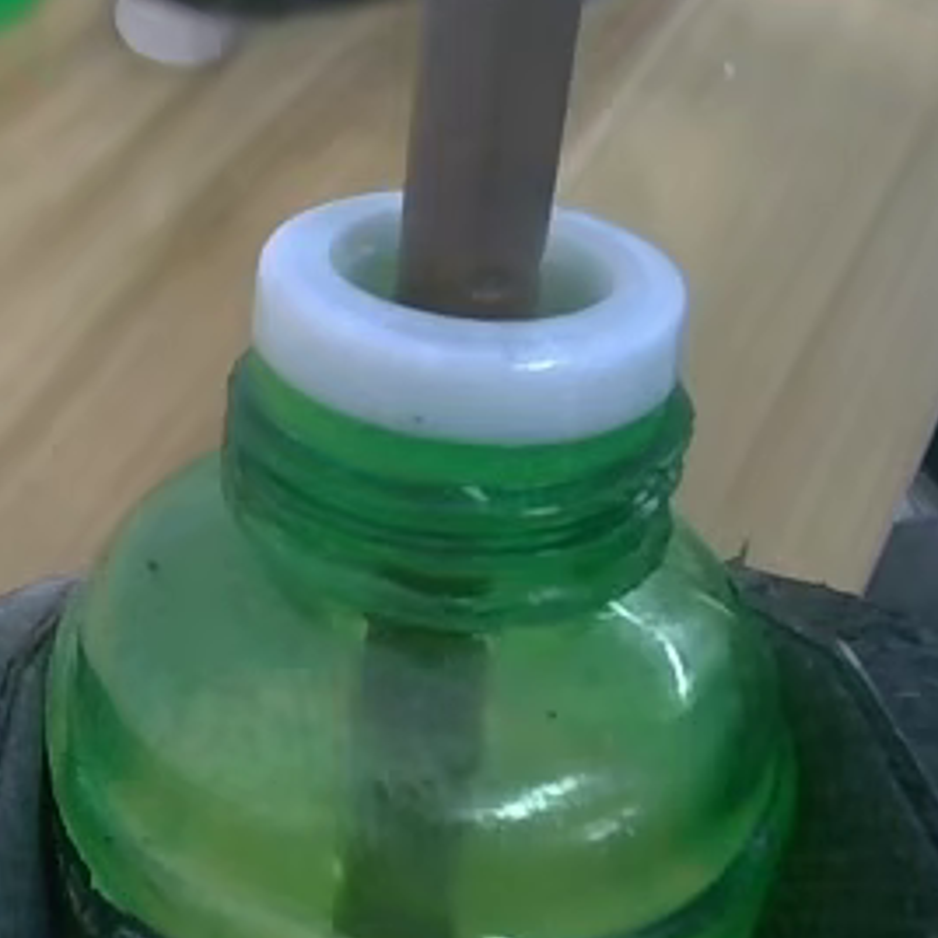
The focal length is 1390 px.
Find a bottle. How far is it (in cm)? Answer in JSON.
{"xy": [428, 537], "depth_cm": 6.7}
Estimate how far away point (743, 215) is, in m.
0.315
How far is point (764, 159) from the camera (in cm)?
32.5
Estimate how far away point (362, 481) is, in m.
0.066
